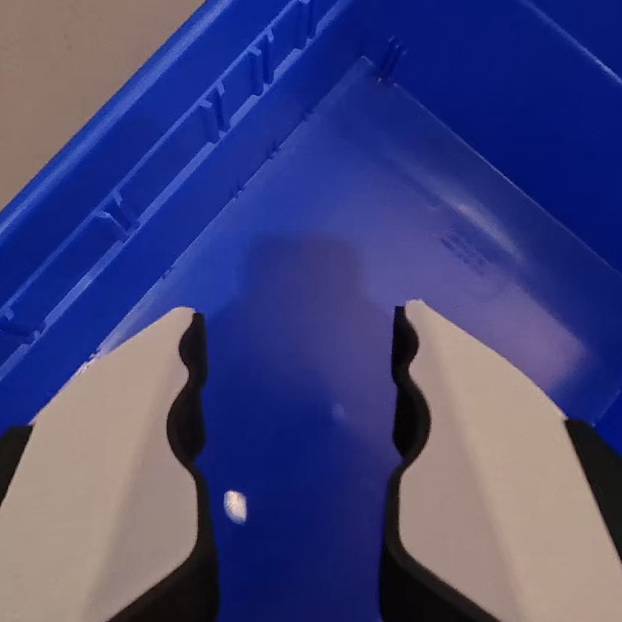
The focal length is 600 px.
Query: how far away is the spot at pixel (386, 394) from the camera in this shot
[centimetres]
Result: Approx. 25.3 cm.
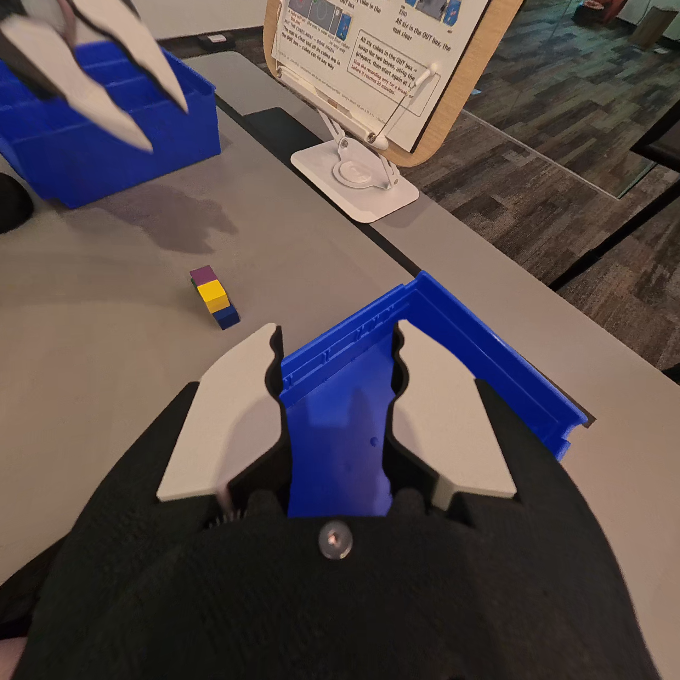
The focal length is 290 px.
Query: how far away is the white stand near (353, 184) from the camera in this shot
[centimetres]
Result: Approx. 53.1 cm.
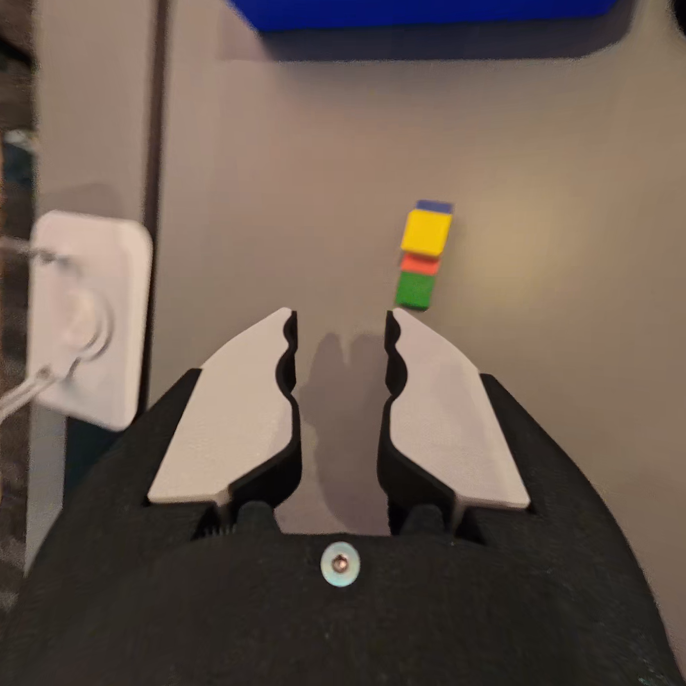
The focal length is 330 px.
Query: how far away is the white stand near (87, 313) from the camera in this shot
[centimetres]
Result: Approx. 35.6 cm.
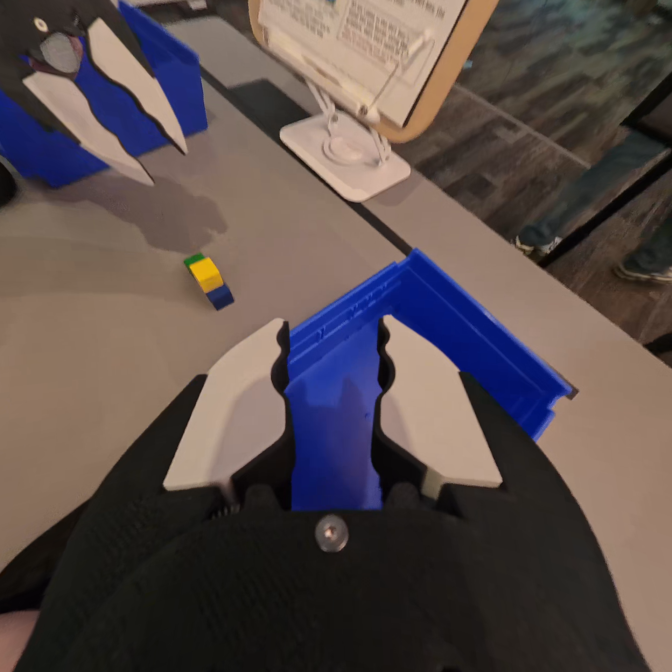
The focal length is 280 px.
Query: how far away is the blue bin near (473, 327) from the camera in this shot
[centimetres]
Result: Approx. 31.6 cm.
